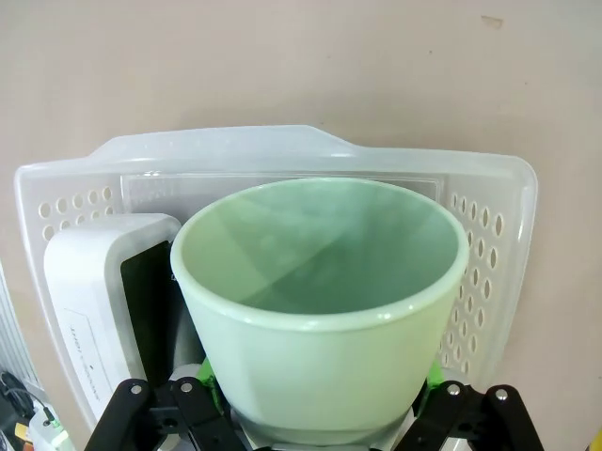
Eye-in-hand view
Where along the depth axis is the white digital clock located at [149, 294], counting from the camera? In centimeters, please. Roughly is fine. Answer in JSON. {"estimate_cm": 15}
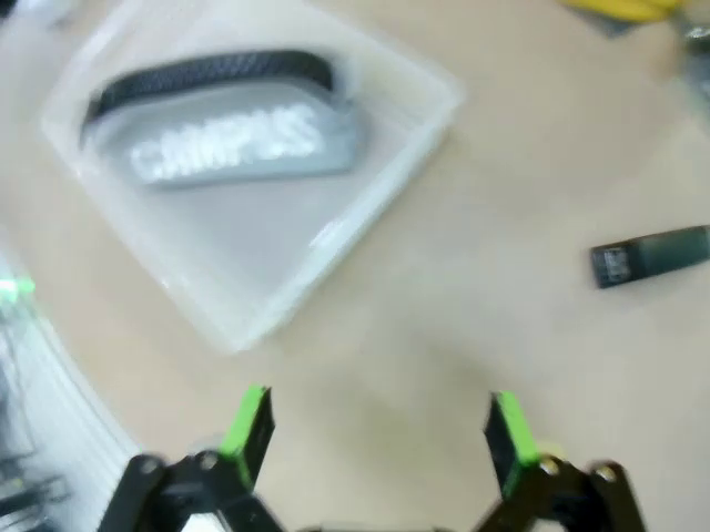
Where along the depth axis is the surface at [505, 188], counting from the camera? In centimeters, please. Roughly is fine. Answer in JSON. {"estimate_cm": 26}
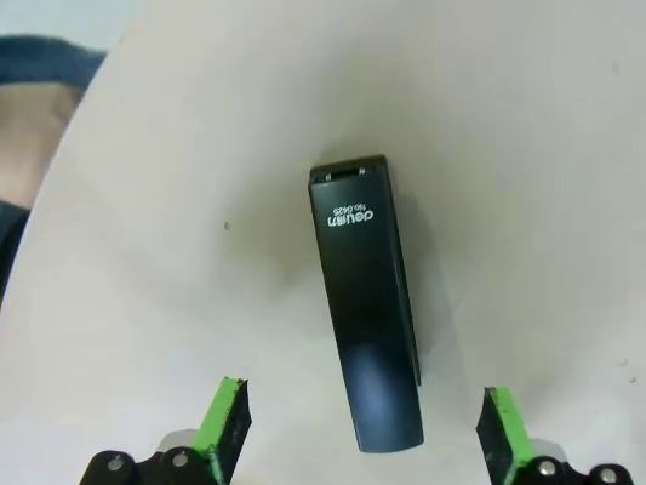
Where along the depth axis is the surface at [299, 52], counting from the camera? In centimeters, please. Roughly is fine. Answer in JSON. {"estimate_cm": 17}
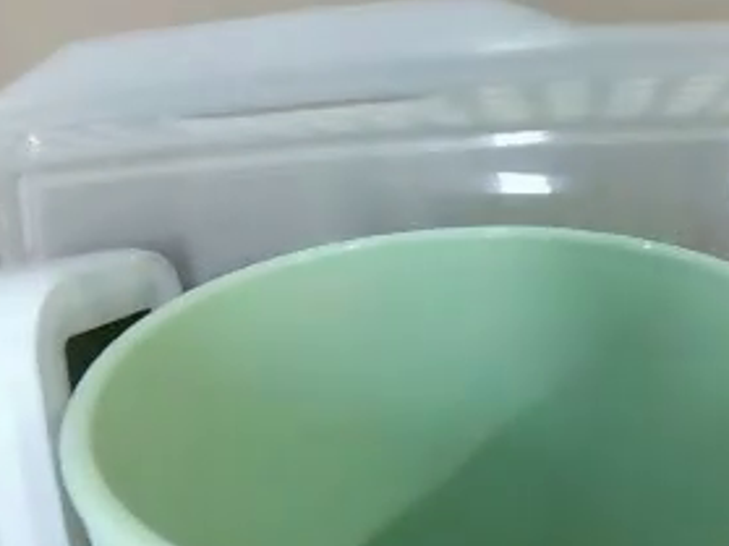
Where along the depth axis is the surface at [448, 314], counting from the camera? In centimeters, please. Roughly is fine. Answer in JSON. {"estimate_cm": 12}
